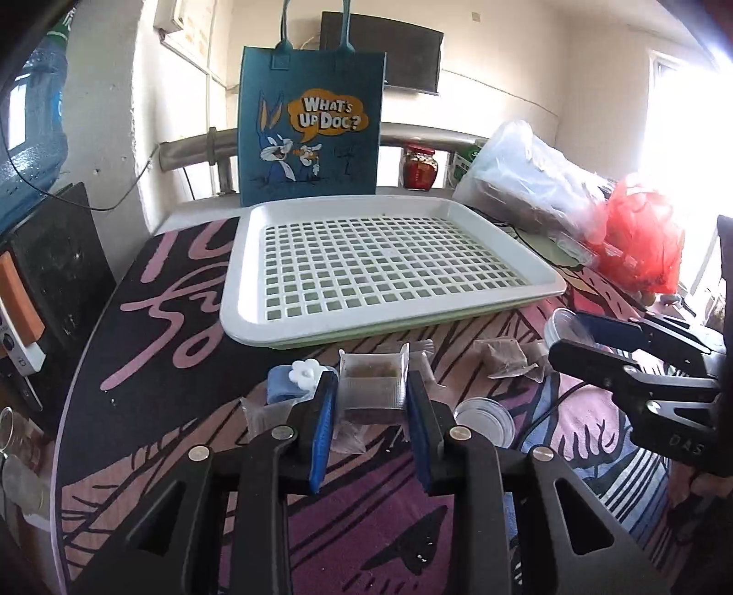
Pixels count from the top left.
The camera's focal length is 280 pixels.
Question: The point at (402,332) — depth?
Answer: 220 mm

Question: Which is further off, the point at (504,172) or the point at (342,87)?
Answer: the point at (504,172)

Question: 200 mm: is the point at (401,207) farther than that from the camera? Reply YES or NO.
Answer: YES

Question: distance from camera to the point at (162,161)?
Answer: 384 mm

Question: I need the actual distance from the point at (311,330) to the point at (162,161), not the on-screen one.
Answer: 523 mm

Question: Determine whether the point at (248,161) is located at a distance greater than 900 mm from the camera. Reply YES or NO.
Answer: NO

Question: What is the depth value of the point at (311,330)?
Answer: 161 mm

